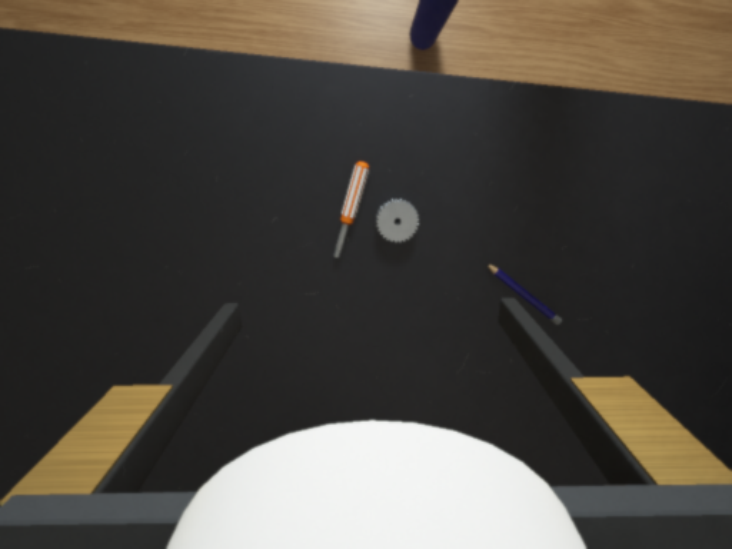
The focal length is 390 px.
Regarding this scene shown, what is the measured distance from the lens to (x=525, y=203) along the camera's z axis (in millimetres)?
455

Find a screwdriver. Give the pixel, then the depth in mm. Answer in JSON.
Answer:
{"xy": [352, 202], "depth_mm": 442}

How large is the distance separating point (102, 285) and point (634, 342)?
68.9 cm

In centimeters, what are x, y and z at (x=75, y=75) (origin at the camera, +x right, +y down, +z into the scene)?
(-31.5, -21.6, 42.0)

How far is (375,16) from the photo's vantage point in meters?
1.22

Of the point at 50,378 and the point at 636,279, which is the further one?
the point at 50,378

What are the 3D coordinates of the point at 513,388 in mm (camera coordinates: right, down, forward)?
(202, 155, 529)

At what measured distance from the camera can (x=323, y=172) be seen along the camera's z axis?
447 millimetres

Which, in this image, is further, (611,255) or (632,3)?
(632,3)

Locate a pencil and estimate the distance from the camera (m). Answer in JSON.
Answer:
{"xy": [525, 295], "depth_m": 0.480}

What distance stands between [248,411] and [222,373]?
0.217ft

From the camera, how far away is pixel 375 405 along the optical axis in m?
0.54

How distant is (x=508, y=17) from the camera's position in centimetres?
121.8

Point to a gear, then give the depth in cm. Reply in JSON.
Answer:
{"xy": [396, 212], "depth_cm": 44.1}

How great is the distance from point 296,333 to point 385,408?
16.4 centimetres

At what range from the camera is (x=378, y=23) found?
4.026 feet

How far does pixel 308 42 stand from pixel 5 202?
1.05 m

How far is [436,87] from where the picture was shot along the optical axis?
42.0 centimetres

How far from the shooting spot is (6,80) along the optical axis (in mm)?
423

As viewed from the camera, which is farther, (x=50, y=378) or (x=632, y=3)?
(x=632, y=3)
